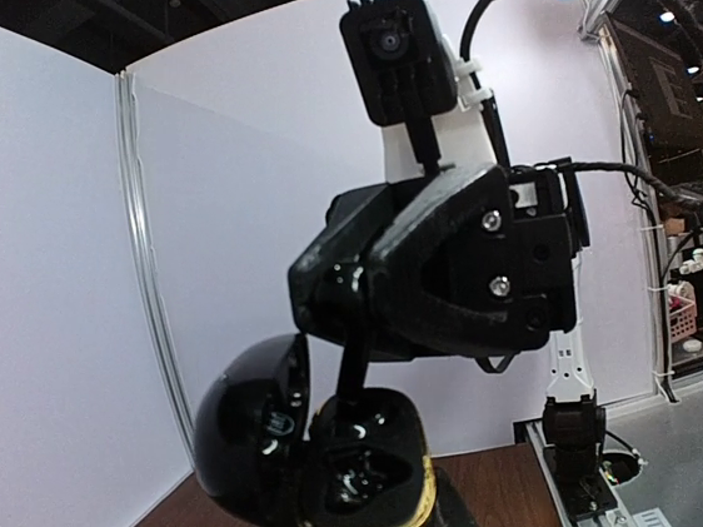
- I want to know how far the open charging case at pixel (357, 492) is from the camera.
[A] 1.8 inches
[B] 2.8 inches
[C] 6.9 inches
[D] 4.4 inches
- B
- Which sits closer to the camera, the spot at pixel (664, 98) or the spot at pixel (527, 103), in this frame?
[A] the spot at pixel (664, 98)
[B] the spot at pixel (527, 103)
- A
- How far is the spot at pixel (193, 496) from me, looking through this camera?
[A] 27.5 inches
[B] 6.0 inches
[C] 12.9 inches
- A
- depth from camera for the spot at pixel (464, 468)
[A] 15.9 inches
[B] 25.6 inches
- B
